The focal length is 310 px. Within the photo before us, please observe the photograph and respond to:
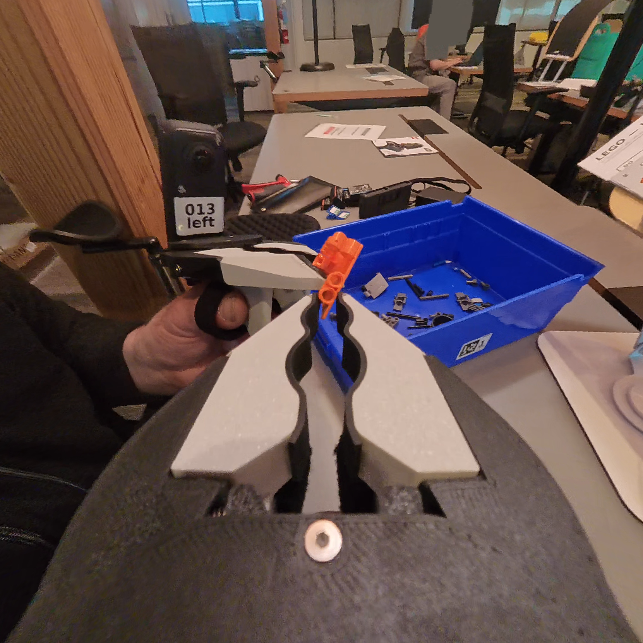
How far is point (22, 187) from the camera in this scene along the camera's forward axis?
1.621 ft

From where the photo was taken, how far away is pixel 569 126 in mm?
2221

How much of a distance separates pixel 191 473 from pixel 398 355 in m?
0.06

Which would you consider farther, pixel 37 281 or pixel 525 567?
pixel 37 281

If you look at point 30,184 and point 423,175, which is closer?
point 30,184

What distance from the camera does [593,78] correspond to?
7.092 feet

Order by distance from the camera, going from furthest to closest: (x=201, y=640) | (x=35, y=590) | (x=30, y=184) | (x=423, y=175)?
1. (x=423, y=175)
2. (x=30, y=184)
3. (x=35, y=590)
4. (x=201, y=640)

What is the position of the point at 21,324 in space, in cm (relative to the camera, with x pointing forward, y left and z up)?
(26.6, 24.9, -0.3)

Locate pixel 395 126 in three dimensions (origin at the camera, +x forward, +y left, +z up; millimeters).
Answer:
(1267, -304, 786)

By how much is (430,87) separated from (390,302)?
3886 millimetres

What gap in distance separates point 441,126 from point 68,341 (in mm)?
1425

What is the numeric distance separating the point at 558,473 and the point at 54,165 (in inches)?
29.15

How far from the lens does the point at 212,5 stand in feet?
15.73

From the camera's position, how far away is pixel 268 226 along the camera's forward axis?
0.56 meters

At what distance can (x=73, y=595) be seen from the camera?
47 millimetres

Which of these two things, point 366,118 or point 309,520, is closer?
point 309,520

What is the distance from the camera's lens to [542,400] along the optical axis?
1.078 ft

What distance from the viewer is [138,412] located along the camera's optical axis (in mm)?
336

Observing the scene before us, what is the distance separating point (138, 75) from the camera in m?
3.34

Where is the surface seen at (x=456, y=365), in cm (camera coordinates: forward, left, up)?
(36.8, -16.3, -5.3)

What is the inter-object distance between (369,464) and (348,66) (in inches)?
115.18

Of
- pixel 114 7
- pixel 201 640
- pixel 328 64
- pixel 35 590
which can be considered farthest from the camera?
pixel 114 7
